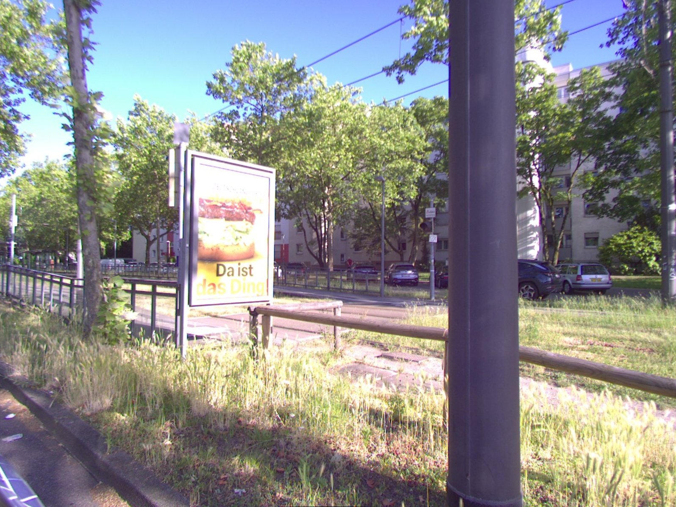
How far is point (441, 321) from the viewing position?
9.27m

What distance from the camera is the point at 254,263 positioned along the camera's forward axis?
600cm

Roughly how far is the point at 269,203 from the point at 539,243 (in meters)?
36.9

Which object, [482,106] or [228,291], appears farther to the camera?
[228,291]

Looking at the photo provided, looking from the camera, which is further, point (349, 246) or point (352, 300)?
point (349, 246)

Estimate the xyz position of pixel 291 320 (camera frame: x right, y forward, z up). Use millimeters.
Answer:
(-1115, 9976, -1531)

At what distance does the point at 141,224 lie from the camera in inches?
2122

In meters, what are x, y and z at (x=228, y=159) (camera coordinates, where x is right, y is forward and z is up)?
(-1.51, 5.75, 1.25)

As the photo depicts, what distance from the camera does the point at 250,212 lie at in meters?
5.96

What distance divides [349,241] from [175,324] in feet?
148

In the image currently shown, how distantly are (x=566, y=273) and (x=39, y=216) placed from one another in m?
54.7

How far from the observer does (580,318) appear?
9858 mm

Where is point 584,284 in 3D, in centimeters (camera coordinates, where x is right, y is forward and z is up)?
(913, 1589, -113)

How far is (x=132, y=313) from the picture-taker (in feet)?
17.6

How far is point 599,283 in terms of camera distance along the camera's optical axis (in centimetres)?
1915

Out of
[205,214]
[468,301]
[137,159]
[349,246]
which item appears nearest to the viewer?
[205,214]

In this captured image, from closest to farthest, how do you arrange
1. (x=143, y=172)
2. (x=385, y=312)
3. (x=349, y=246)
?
(x=385, y=312) → (x=143, y=172) → (x=349, y=246)

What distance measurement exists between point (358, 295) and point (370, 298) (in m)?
1.05

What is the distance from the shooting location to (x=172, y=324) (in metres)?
8.92

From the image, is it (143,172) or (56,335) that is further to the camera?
(143,172)

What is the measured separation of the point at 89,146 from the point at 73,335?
132 inches

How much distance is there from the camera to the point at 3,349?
6.40 m

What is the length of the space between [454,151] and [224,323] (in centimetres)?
826
